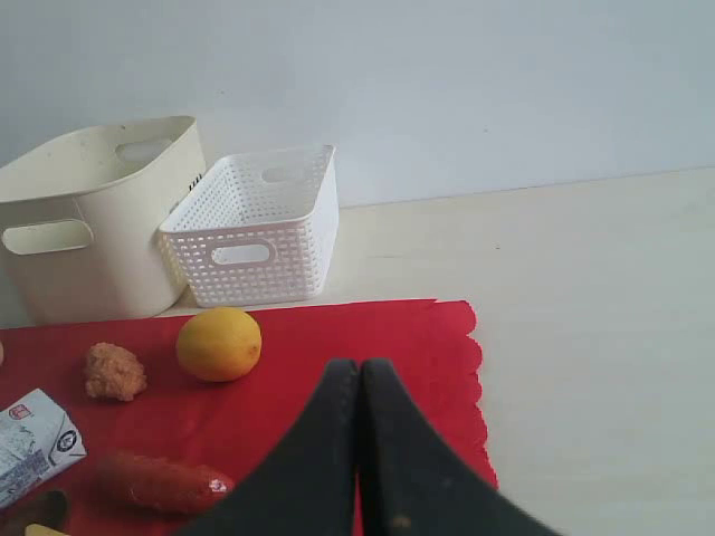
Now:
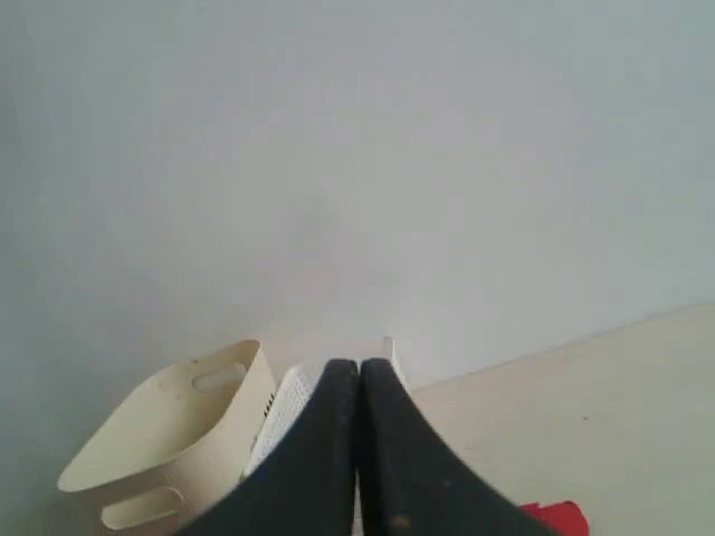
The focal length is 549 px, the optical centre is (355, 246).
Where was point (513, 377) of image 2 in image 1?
[440, 209]
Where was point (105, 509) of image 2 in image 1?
[8, 231]
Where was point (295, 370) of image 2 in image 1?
[227, 160]
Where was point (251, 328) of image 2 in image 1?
[189, 105]
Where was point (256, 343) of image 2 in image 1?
[190, 119]
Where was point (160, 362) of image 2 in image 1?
[83, 119]
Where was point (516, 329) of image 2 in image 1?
[456, 166]
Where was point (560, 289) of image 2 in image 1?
[508, 134]
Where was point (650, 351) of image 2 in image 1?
[573, 207]
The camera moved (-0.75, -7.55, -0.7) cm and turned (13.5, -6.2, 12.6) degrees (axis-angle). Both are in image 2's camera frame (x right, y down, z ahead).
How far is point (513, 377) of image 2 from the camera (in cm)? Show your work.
Match in image 1: (440, 209)
Lens distortion: small
Corrected for the turn = (440, 209) rotated by (-13.5, 6.2, -12.6) degrees = (507, 314)
Shift in y = 314 - 377 = -63 px
Pixels from centre = 314 - 246 = 68 px
Depth = (focal length * move down - pixels from centre * move ahead) / shift = (549 * (-7.55) - 68 * (-0.7)) / (-63) = (-4144.95 - (-47.6)) / (-63) = -4097.35 / (-63) = 65.0 cm
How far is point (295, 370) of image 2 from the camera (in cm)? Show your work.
Match in image 1: (227, 160)
Lens distortion: small
Corrected for the turn = (227, 160) rotated by (-13.5, 6.2, -12.6) degrees = (287, 312)
Shift in y = 312 - 370 = -58 px
Pixels from centre = 312 - 246 = 66 px
Depth = (focal length * move down - pixels from centre * move ahead) / shift = (549 * (-7.55) - 66 * (-0.7)) / (-58) = (-4144.95 - (-46.2)) / (-58) = -4098.75 / (-58) = 70.7 cm
